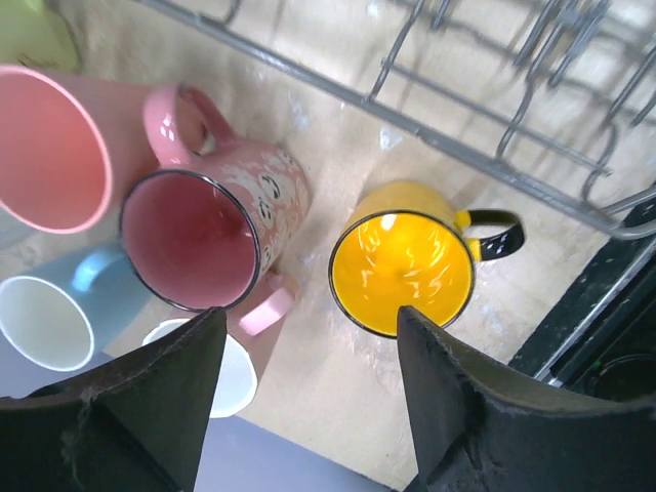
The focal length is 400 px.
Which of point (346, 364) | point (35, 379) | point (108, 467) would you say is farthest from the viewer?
point (35, 379)

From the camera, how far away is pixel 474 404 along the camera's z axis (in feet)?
0.23

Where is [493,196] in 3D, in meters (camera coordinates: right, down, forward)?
(0.120, -0.040, 0.296)

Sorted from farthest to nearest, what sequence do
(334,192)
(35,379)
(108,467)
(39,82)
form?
1. (35,379)
2. (334,192)
3. (39,82)
4. (108,467)

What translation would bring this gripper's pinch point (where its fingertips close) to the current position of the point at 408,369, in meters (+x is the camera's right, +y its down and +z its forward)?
(0.032, 0.013, -0.021)

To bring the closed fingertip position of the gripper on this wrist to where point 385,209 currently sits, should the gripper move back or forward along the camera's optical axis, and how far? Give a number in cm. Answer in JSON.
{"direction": "forward", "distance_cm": 8.2}

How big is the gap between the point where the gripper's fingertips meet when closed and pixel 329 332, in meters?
0.23

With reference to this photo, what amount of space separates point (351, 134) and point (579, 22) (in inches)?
6.25

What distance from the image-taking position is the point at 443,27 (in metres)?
0.26

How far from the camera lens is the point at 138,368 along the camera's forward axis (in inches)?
3.44

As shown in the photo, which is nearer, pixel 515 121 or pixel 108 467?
pixel 108 467

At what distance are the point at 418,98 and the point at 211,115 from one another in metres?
0.14

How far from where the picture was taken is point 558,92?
26.1cm

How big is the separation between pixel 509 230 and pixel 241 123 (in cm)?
21.0

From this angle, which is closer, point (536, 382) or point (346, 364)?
point (536, 382)

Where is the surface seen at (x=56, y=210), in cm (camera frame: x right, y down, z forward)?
(-16.5, -2.3, 23.5)

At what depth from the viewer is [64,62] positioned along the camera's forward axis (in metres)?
0.29

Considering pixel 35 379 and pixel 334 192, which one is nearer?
pixel 334 192

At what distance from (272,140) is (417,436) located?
25.0 cm

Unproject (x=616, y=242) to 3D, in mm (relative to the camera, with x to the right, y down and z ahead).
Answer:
(212, -5, 295)

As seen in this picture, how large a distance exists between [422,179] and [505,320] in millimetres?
140

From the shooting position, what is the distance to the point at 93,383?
78 mm

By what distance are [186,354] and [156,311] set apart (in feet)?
1.07

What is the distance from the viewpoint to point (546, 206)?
11.49 inches

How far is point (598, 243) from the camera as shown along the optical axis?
0.29 metres

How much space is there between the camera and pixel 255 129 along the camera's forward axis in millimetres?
310

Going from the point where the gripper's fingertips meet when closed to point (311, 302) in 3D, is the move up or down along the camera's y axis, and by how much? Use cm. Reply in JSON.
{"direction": "down", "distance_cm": 2.4}
